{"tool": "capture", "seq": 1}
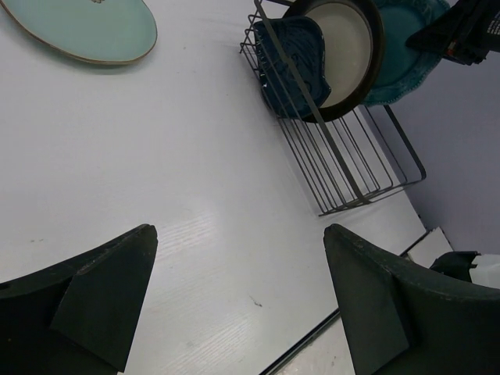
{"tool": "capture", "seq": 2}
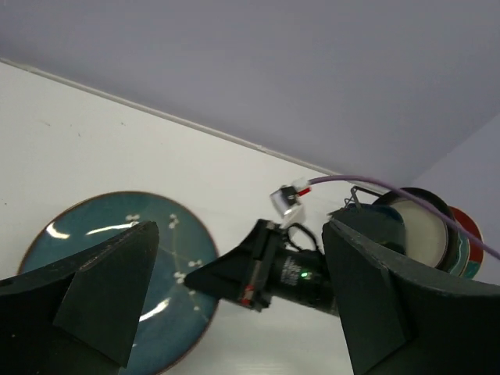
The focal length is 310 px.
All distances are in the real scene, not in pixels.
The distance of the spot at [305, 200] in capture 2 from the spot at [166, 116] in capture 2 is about 396 millimetres.
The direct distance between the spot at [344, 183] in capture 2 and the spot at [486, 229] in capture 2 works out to 387 millimetres.
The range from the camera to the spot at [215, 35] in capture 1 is 584 millimetres.
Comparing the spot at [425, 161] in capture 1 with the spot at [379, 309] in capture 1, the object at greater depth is the spot at [425, 161] in capture 1.
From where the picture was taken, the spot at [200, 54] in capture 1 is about 540 millimetres away.
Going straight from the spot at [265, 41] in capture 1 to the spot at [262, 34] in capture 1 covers 18 millimetres.
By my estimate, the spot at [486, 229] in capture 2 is 803 millimetres from the camera.
